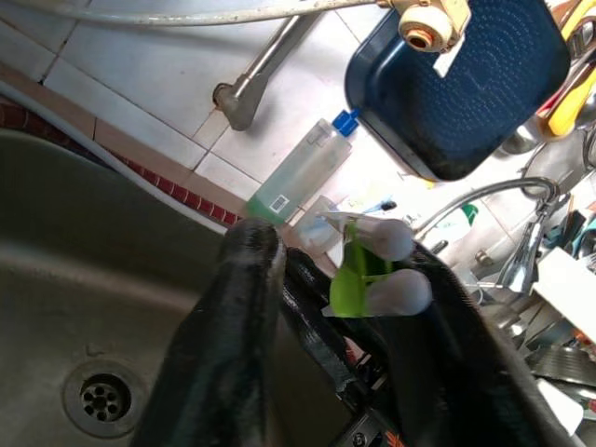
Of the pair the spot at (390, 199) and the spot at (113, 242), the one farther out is the spot at (390, 199).
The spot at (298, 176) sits twenty inches from the camera.
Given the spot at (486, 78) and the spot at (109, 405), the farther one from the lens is the spot at (486, 78).
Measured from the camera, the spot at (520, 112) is twenty-one inches away.
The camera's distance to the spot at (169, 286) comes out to nineteen inches.
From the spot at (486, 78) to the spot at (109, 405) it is twenty-four inches.
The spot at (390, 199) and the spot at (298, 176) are six inches apart.
